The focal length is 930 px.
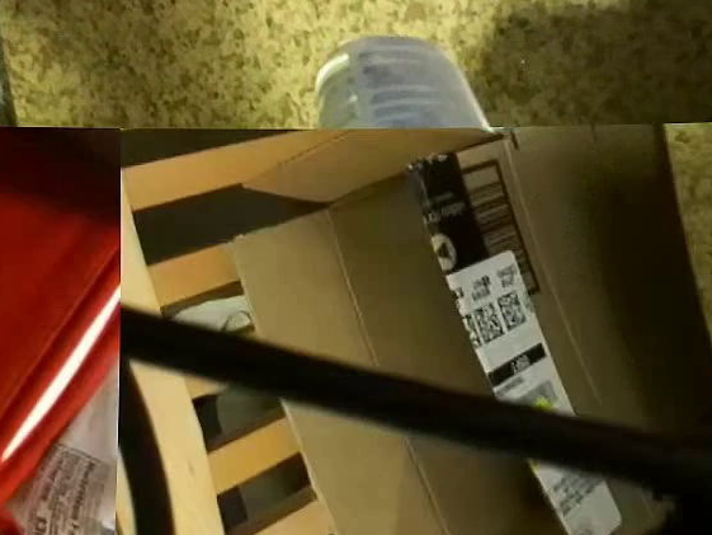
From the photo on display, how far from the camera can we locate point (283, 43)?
447 mm

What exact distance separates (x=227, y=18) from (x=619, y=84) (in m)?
0.19

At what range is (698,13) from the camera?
0.43 metres

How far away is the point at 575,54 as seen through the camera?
43.7 centimetres

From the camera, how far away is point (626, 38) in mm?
434

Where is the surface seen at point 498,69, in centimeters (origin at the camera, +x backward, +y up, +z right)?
(-44.2, 9.4, 6.6)

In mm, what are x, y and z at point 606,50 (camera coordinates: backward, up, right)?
(-436, 100, 114)

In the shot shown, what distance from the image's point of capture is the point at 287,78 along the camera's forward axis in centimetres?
45.2

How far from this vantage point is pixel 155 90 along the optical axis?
0.46 metres

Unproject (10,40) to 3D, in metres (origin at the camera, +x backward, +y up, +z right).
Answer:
(-0.458, 0.116, -0.176)

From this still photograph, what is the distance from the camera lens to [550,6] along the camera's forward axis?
0.43 meters

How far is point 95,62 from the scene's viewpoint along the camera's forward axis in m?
0.46

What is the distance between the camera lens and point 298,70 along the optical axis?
450mm
